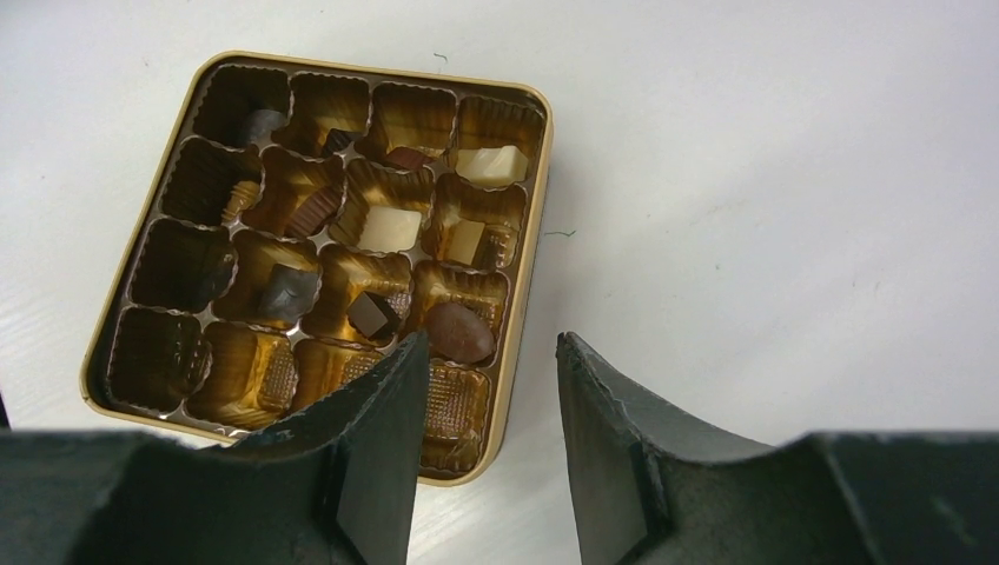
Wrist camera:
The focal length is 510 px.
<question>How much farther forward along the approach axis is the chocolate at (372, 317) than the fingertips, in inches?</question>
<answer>Roughly 2.2 inches</answer>
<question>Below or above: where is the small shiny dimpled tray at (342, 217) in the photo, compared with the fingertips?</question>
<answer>Above</answer>
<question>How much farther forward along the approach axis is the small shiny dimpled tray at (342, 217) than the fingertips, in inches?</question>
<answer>Roughly 3.6 inches</answer>
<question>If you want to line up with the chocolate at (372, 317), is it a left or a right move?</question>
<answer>Left</answer>
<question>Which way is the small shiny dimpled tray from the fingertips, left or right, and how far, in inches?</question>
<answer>Left by 2.8 inches</answer>
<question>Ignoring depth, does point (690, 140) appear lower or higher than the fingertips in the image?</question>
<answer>Higher</answer>
